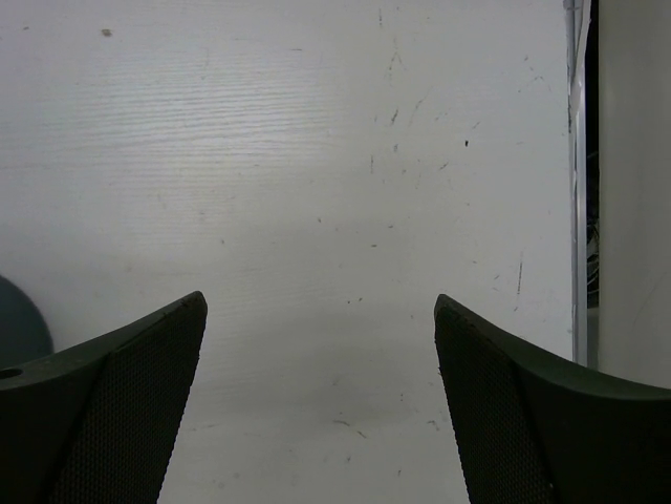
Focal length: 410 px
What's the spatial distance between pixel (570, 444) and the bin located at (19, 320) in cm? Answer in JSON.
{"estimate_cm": 35.7}

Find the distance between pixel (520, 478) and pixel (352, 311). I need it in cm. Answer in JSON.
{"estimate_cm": 28.2}

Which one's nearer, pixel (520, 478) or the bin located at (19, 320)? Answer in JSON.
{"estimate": "pixel (520, 478)"}

